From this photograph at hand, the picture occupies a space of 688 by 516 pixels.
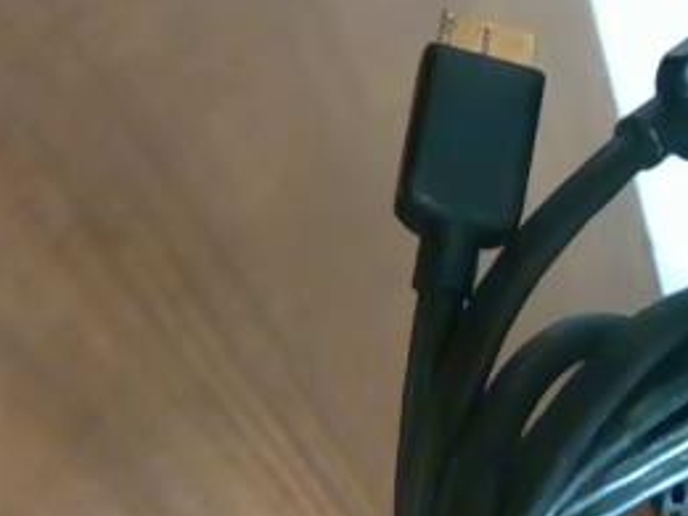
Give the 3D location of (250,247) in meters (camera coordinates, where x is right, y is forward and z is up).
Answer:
(-0.039, 0.382, 0.004)

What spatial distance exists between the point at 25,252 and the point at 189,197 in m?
0.07

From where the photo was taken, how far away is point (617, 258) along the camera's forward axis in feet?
2.30

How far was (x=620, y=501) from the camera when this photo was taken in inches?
3.93

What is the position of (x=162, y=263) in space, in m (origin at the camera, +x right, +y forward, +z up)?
(-0.069, 0.347, -0.003)

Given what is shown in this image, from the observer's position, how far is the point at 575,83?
0.61 meters

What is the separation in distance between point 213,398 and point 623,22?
430 mm

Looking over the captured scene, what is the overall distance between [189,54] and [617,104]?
424 millimetres

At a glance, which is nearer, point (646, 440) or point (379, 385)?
point (646, 440)

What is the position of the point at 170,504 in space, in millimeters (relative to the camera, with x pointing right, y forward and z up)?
(-70, 358, -102)

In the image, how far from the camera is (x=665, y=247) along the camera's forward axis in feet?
2.48

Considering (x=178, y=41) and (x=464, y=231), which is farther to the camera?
(x=178, y=41)

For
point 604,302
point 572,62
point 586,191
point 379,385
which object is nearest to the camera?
point 586,191

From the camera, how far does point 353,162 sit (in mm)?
431

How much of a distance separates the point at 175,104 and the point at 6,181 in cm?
7.5

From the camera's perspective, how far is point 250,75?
37.5 cm

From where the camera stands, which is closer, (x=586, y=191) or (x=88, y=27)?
(x=586, y=191)

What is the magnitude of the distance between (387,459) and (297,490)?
72mm

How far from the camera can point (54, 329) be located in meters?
0.31

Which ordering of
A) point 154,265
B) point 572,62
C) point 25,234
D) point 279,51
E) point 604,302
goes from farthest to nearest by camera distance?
1. point 604,302
2. point 572,62
3. point 279,51
4. point 154,265
5. point 25,234

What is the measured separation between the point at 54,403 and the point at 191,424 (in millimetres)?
64

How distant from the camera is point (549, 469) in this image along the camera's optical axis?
0.09m

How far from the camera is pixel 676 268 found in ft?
2.51
